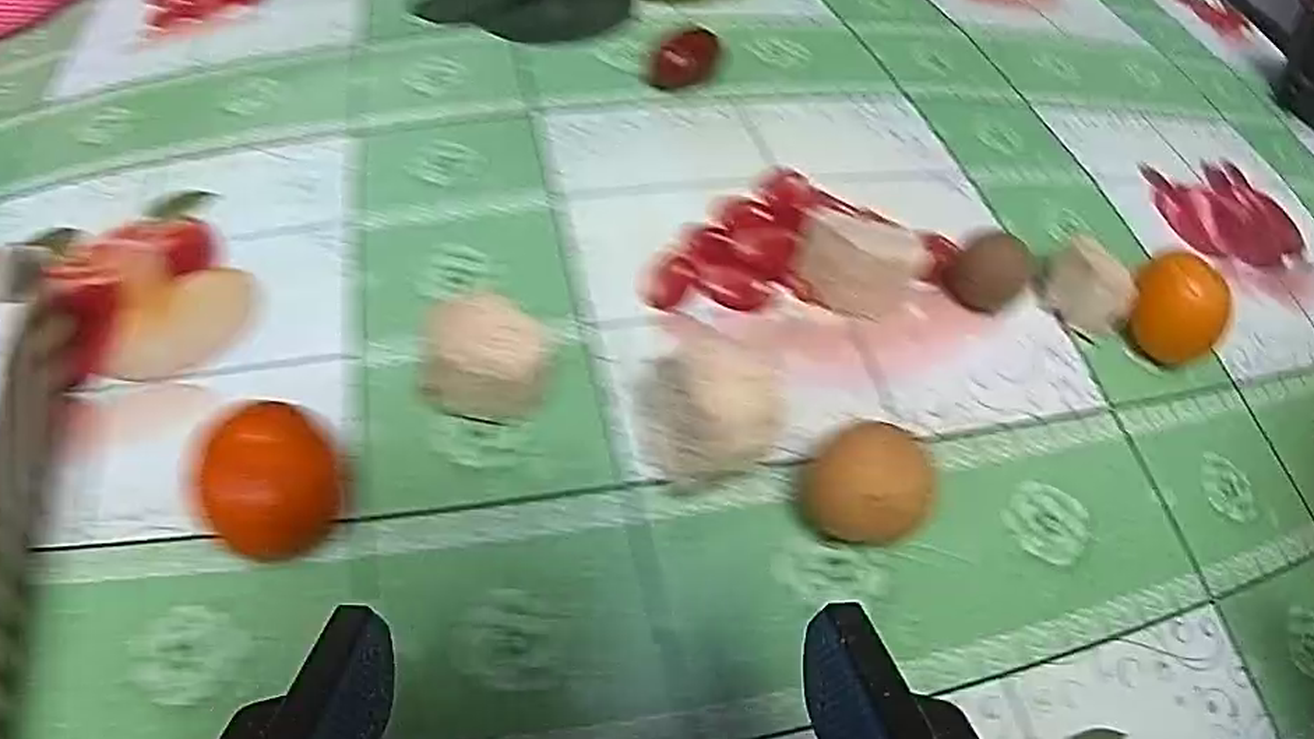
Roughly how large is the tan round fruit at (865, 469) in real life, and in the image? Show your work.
Actual size ≈ 2.6 cm
Opposite edges: (865, 421), (865, 548)
Size in pixels = 548 - 421 = 127 px
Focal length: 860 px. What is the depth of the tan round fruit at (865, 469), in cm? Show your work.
Depth = focal length * actual size / size in pixels = 860 * 2.6 / 127 = 17.6 cm
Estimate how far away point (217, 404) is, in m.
0.20
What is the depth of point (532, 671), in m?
0.16
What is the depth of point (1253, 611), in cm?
16.6
